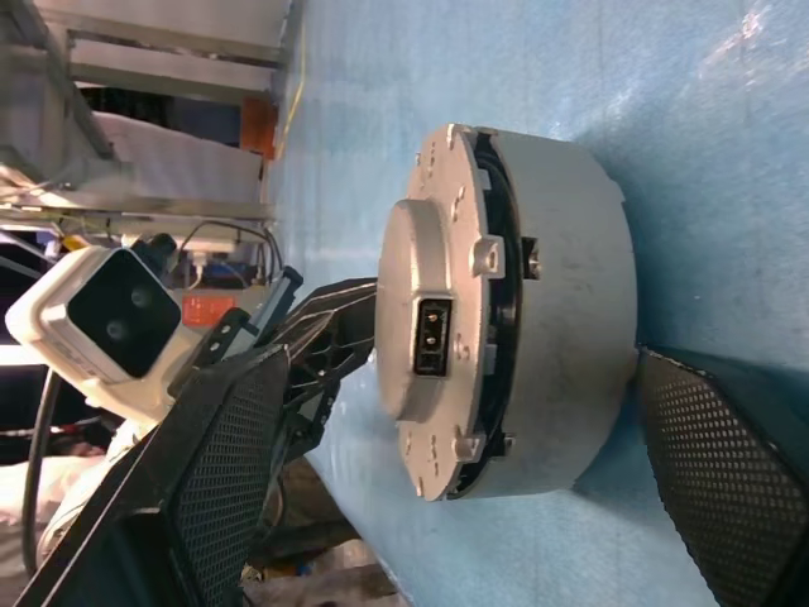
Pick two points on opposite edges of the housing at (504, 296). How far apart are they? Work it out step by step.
Real span ≈ 7.8 cm
Edge pixels: (502, 131), (508, 495)
Apparent span = √((508 − 502)² + (495 − 131)²) = 364 px
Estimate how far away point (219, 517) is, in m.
0.068
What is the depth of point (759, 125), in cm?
8.8
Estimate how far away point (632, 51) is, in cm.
11.7
